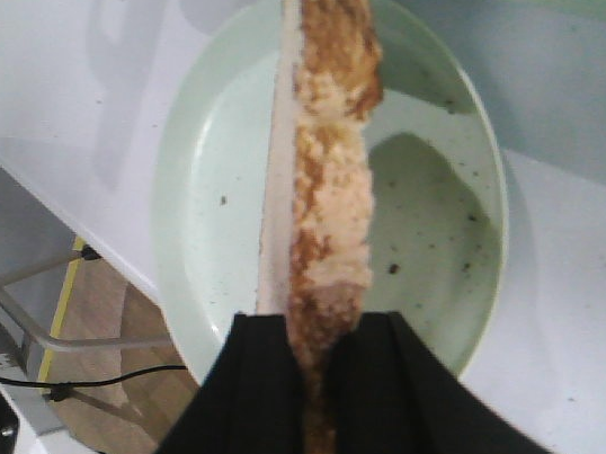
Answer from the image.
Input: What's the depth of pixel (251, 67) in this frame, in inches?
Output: 10.3 in
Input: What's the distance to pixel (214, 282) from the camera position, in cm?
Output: 28.3 cm
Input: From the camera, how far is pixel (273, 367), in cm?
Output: 10.4 cm
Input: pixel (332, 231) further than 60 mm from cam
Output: yes
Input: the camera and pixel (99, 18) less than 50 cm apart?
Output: yes
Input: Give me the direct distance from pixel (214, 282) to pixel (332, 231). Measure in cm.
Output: 19.0 cm
